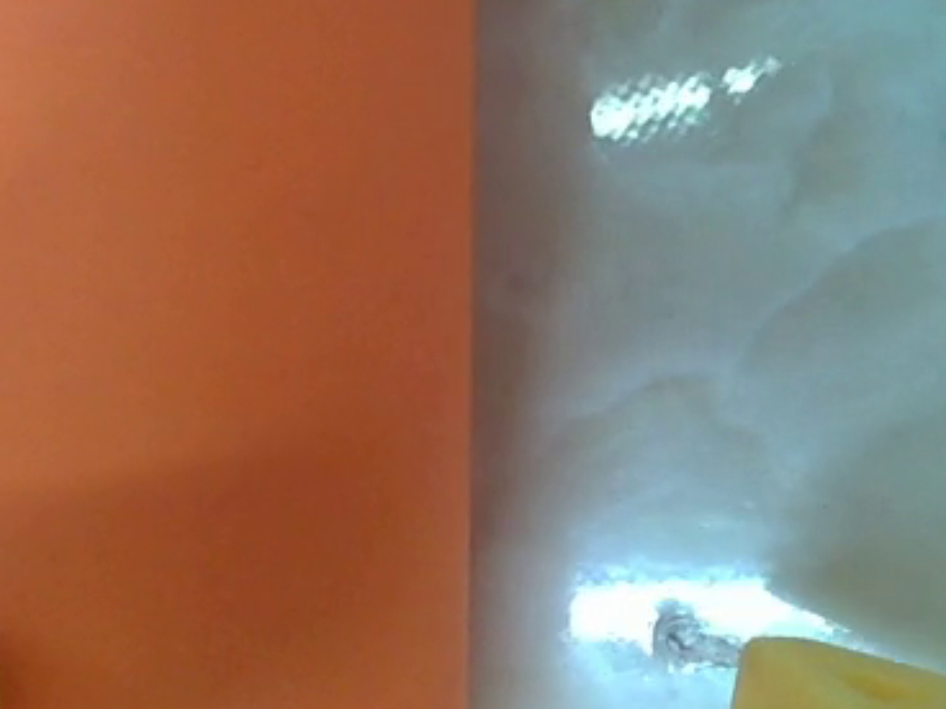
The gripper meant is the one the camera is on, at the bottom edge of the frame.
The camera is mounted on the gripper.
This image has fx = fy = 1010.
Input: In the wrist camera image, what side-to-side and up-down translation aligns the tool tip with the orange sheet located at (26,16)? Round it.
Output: left 3 cm, up 6 cm
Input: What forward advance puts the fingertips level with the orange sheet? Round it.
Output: 2 cm
